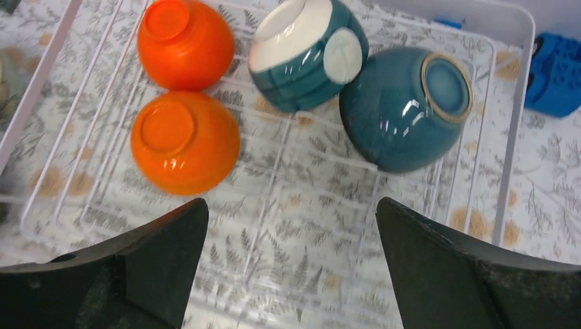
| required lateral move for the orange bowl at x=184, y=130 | left |
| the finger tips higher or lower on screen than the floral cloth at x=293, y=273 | higher |
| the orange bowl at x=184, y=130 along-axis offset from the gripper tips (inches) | 4.8 |
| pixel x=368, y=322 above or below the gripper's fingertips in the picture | below |
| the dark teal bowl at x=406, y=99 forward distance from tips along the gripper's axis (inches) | 4.2 |
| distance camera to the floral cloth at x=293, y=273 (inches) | 12.8 |
